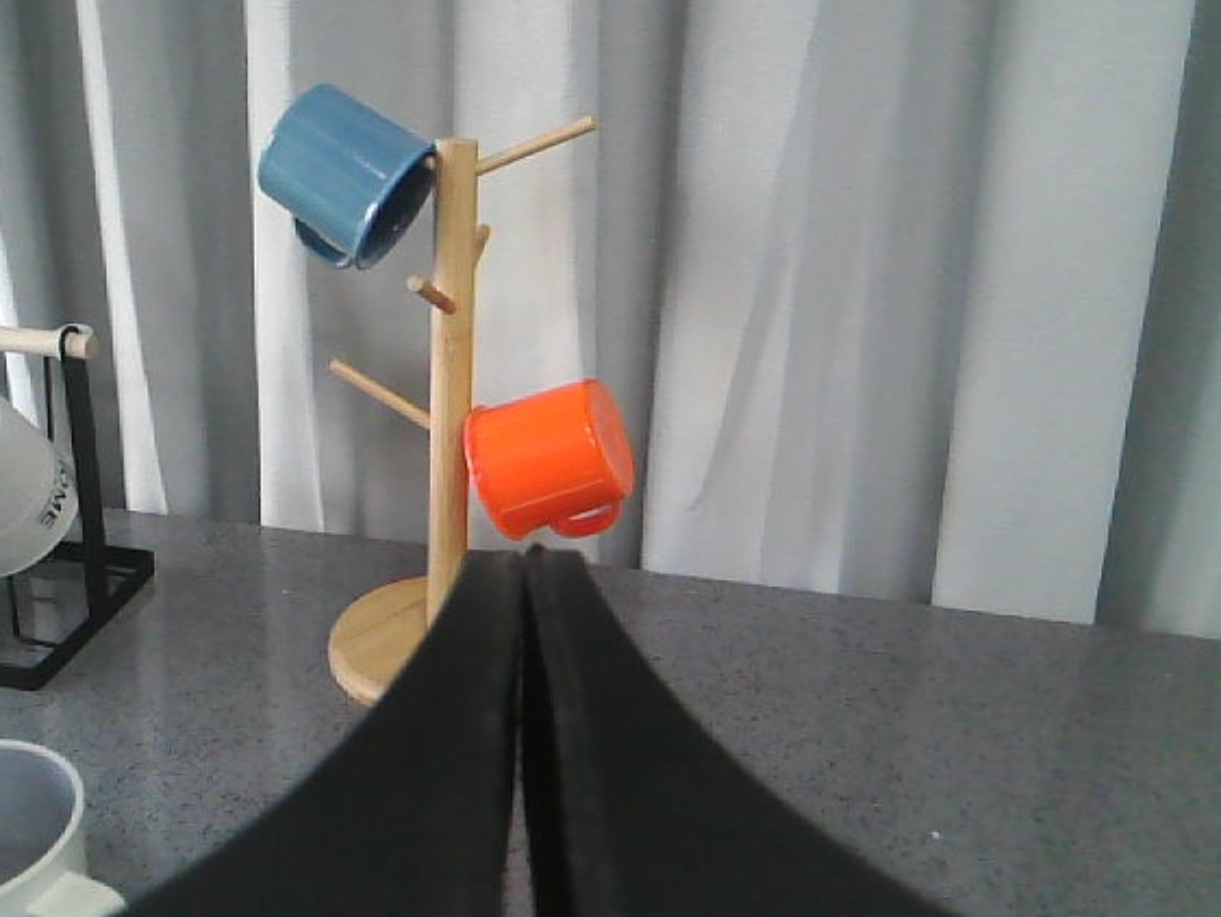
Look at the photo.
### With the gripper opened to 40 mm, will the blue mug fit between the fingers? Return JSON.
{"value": false}

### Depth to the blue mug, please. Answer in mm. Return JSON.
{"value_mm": 519}

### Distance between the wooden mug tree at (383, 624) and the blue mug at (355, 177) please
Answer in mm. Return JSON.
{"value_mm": 262}

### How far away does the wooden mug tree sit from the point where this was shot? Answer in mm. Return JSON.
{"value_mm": 620}

